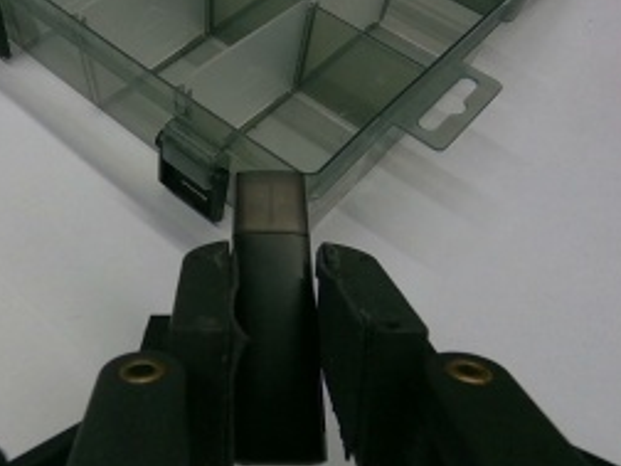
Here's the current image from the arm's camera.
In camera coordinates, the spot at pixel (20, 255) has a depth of 16.4 cm.
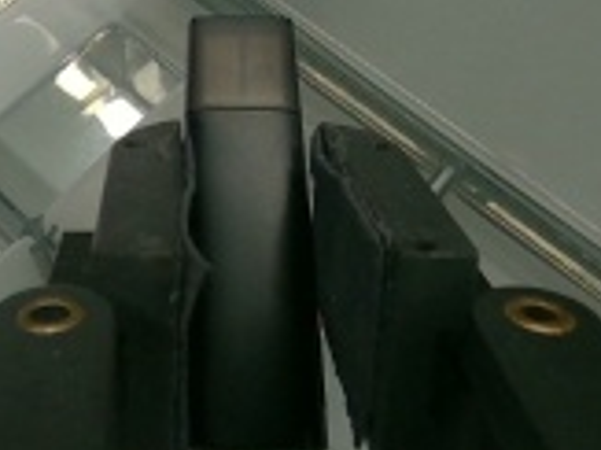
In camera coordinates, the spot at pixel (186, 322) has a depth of 7.8 cm.
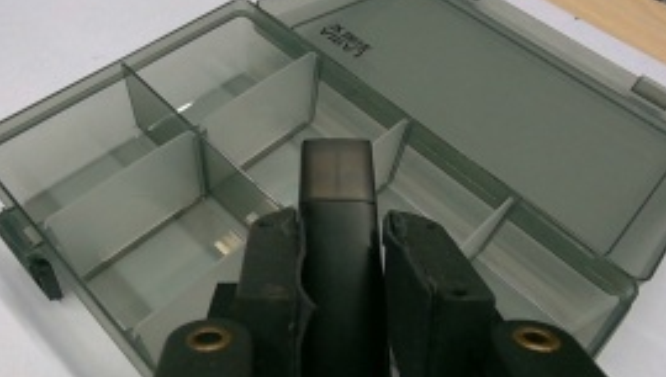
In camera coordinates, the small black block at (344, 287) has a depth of 8.7 cm.
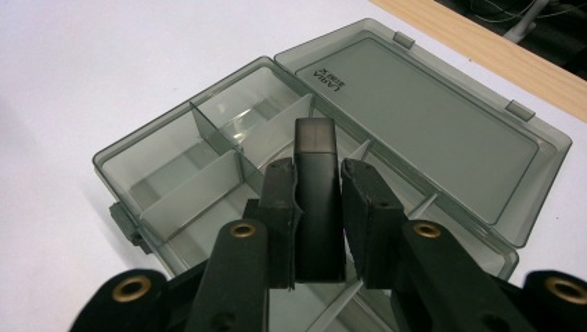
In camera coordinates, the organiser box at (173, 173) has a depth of 20.8 cm.
